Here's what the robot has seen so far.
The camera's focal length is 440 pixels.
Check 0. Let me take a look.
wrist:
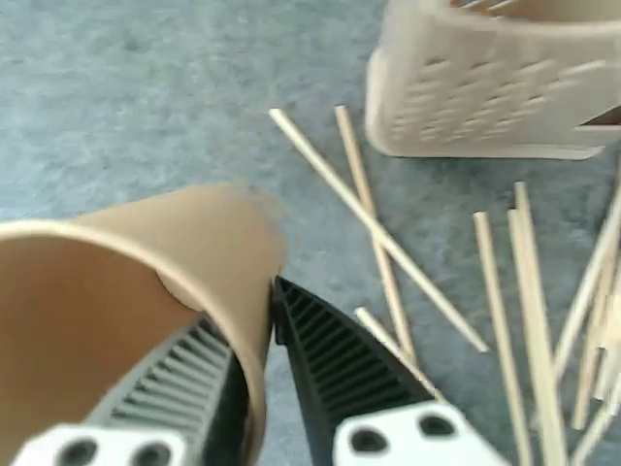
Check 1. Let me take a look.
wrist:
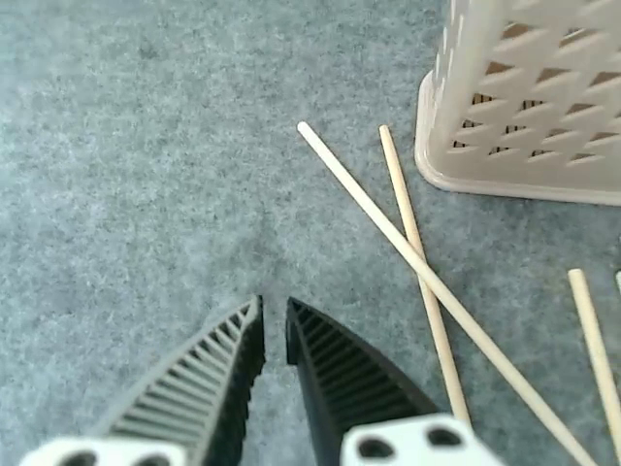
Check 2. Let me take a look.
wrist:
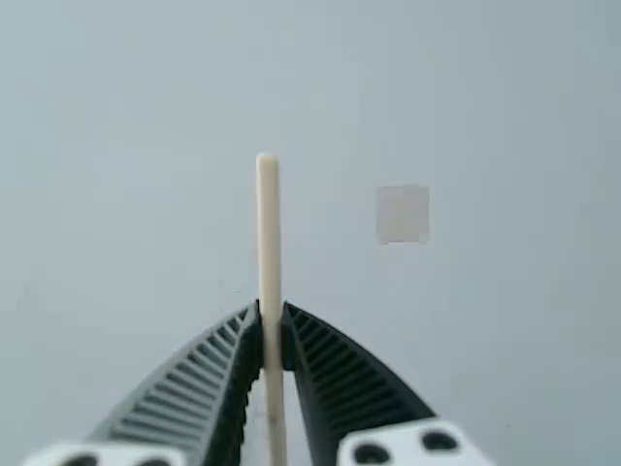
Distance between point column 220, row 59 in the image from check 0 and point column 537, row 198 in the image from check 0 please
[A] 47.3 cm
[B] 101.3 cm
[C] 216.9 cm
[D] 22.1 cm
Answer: D
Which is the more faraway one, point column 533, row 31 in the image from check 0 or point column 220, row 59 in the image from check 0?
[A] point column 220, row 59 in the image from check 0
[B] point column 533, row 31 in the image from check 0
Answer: A
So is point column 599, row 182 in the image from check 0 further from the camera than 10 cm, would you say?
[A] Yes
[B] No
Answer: A
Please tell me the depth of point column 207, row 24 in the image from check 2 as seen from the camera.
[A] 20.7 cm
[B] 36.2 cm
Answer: B
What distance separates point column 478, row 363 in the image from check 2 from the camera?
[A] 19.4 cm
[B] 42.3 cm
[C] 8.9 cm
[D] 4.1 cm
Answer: B
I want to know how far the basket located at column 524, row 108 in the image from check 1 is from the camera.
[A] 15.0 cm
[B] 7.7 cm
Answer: A
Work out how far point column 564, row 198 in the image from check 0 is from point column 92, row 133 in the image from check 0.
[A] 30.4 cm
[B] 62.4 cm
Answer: A
